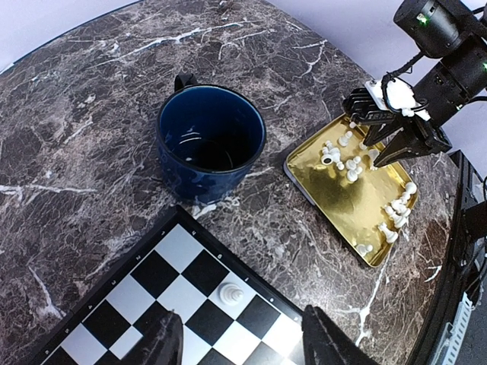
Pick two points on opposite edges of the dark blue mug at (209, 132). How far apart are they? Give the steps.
Actual span: about 10.8 cm
Edge pixels: (182, 198), (228, 89)
Span in pixels = sqrt((228 - 182)^2 + (198 - 89)^2) = 118 px
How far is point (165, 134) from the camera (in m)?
0.21
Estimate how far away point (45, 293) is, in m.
0.18
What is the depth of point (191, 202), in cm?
25.2
